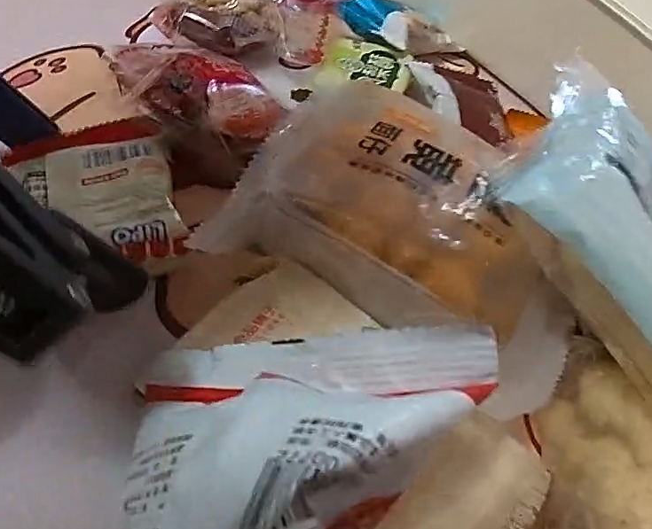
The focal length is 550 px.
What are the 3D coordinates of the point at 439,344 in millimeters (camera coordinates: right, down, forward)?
(23, 16, 108)

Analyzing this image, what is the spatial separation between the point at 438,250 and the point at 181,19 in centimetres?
16.9

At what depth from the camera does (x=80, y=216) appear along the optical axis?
0.162 m

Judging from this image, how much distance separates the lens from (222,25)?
0.234 m

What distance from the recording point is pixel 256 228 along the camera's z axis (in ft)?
0.542

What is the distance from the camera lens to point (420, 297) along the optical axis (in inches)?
6.02

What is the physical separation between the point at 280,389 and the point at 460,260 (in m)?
0.074

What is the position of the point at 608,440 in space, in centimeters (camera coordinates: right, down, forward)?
(8.8, 4.8, 14.4)

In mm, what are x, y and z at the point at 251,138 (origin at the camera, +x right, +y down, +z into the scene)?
(-26, -47, 194)

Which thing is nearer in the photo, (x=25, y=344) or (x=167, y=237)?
(x=25, y=344)

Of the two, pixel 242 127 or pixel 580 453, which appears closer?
pixel 580 453

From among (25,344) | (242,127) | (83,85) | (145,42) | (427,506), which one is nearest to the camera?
(25,344)

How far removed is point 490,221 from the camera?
0.155 m

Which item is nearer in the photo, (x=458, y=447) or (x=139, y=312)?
(x=458, y=447)

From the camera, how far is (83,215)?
0.533 feet

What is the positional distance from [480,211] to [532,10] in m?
0.167

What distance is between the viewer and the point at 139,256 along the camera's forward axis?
0.159 metres

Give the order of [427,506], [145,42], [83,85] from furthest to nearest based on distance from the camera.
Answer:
1. [145,42]
2. [83,85]
3. [427,506]

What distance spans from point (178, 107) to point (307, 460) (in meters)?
0.147

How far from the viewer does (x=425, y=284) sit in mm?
153

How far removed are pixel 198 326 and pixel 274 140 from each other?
6.9 centimetres

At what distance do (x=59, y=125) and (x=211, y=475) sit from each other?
0.601 feet

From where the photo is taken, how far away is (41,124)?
7.03 inches
